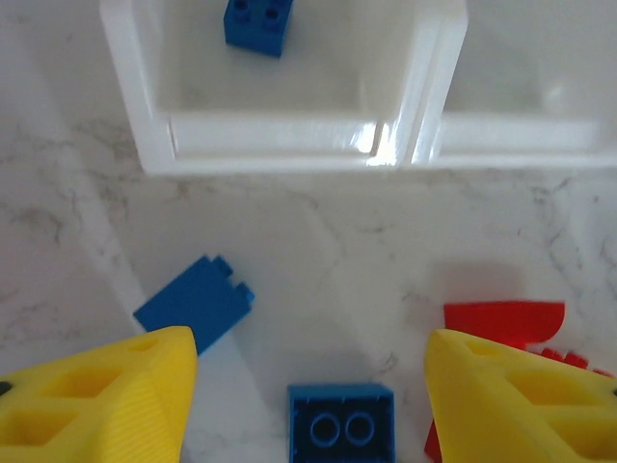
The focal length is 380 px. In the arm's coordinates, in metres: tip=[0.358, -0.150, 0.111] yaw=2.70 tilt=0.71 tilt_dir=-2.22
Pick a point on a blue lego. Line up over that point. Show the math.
Blue lego: at (200, 301)
Where the gripper would land: (277, 322)
Error right in the image ~ -0.035 m
Error up in the image ~ 0.010 m
Image right, in the arm's axes = (cos(yaw), sin(yaw)) = (cos(2.70), sin(2.70)) = (-0.904, 0.427)
Image up, in the arm's axes = (-sin(yaw), cos(yaw)) = (-0.427, -0.904)
Move = error right * image right + error up * image up = -0.035 * (-0.904, 0.427) + 0.010 * (-0.427, -0.904) = (0.027, -0.024) m
Target = tip + move = (0.358, -0.150) + (0.027, -0.024) = (0.385, -0.174) m
Length of the move = sqrt(0.027**2 + (-0.024)**2) = 0.036 m
Already lined up (within 0.02 m)? 0.036 >= 0.02, so no
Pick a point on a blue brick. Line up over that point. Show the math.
Blue brick: at (255, 23)
Where the gripper would land: (277, 322)
Error right in the image ~ -0.016 m
Error up in the image ~ 0.151 m
Image right, in the arm's axes = (cos(yaw), sin(yaw)) = (cos(2.70), sin(2.70)) = (-0.904, 0.427)
Image up, in the arm's axes = (-sin(yaw), cos(yaw)) = (-0.427, -0.904)
Move = error right * image right + error up * image up = -0.016 * (-0.904, 0.427) + 0.151 * (-0.427, -0.904) = (-0.050, -0.143) m
Target = tip + move = (0.358, -0.150) + (-0.050, -0.143) = (0.308, -0.293) m
Length of the move = sqrt((-0.050)**2 + (-0.143)**2) = 0.151 m
Already lined up (within 0.02 m)? 0.151 >= 0.02, so no
